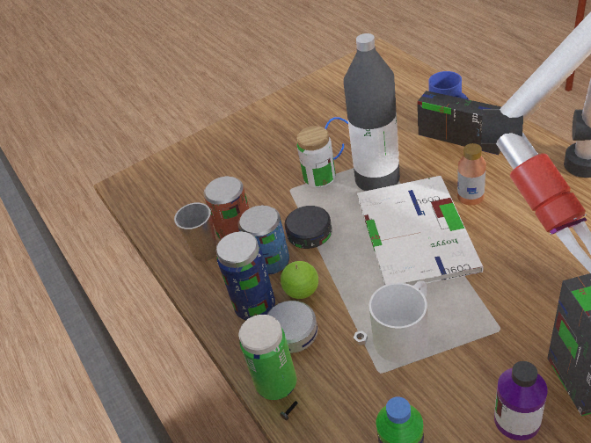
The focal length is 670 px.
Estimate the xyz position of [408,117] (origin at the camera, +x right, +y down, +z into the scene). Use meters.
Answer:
(0.243, -0.224, 1.459)

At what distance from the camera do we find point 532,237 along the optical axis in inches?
46.14

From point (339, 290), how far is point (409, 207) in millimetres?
217

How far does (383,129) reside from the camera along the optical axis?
1.203m

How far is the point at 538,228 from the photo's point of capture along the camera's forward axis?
3.884 feet

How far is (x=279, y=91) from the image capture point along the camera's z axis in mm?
1604

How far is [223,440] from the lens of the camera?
6.633 feet

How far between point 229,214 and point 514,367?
1.855ft

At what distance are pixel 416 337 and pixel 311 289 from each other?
8.05 inches

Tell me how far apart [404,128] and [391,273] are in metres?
0.412

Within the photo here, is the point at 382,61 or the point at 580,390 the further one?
the point at 382,61

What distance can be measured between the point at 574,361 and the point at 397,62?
2.985 ft

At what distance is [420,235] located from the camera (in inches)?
47.03

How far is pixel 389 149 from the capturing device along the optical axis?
1.242m

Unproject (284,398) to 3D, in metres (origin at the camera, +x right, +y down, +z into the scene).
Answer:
(-0.017, 0.269, 1.021)

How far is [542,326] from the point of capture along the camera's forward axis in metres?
1.046

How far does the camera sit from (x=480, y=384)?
3.254 feet

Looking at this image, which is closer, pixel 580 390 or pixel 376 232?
pixel 580 390

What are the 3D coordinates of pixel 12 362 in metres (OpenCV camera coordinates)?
(-1.009, 0.504, 2.350)

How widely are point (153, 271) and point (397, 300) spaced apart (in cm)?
46.9
